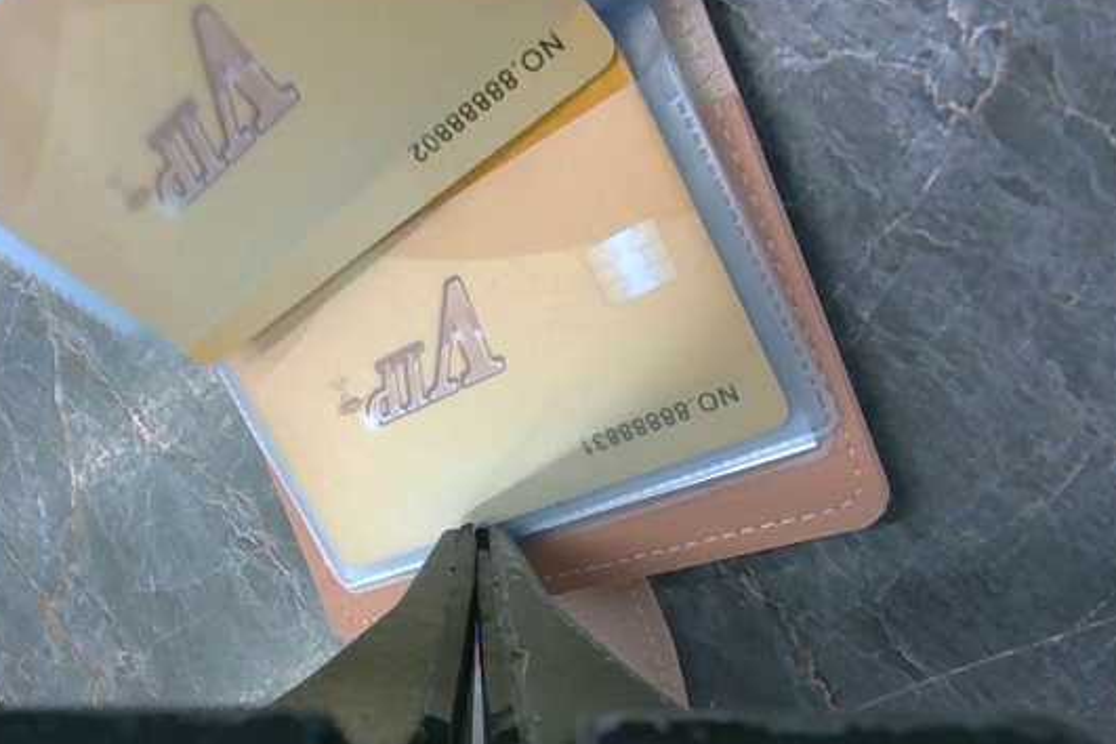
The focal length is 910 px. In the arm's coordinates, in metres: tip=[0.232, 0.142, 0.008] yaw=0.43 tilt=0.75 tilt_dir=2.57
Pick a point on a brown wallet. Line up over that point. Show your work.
Brown wallet: at (803, 499)
Going straight down, the gripper lands at: (494, 533)
Gap right in the picture ≈ 0.050 m
Gap up in the picture ≈ 0.016 m
Picture right, in the arm's axes = (cos(yaw), sin(yaw)) = (cos(0.43), sin(0.43)) = (0.909, 0.417)
Picture up, in the arm's axes = (-sin(yaw), cos(yaw)) = (-0.417, 0.909)
Move = gap right × picture right + gap up × picture up = 0.050 × (0.909, 0.417) + 0.016 × (-0.417, 0.909) = (0.039, 0.035) m
Goal = tip + move = (0.232, 0.142) + (0.039, 0.035) = (0.271, 0.177) m
Distance to move = √(0.039² + 0.035²) = 0.052 m
Lined up already (within 0.02 m)? 0.052 ≥ 0.02, so no
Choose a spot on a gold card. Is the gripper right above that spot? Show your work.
Gold card: at (215, 99)
Going straight down, the gripper lands at: (494, 533)
Gap right in the picture ≈ -0.023 m
Gap up in the picture ≈ 0.067 m
Picture right, in the arm's axes = (cos(yaw), sin(yaw)) = (cos(0.43), sin(0.43)) = (0.909, 0.417)
Picture up, in the arm's axes = (-sin(yaw), cos(yaw)) = (-0.417, 0.909)
Move = gap right × picture right + gap up × picture up = -0.023 × (0.909, 0.417) + 0.067 × (-0.417, 0.909) = (-0.049, 0.051) m
Goal = tip + move = (0.232, 0.142) + (-0.049, 0.051) = (0.183, 0.193) m
Distance to move = √((-0.049)² + 0.051²) = 0.071 m
Lined up (within 0.02 m)? 0.071 ≥ 0.02, so no
